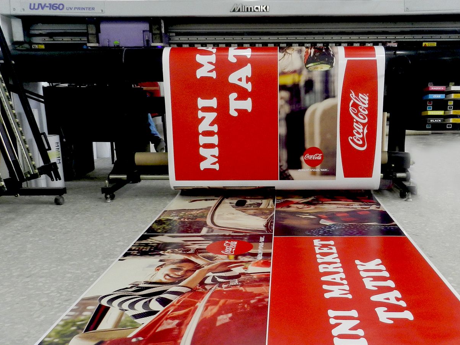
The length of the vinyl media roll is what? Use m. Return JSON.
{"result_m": 1.22}
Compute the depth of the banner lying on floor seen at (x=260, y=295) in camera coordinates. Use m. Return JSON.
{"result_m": 1.68}
